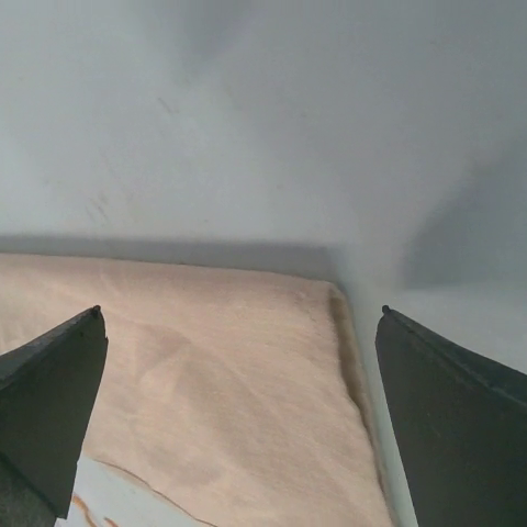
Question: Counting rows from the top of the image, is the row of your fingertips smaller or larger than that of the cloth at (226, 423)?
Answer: smaller

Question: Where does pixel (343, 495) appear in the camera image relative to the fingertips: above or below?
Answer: below

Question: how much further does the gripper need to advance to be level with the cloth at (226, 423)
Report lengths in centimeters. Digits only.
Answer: 1.8

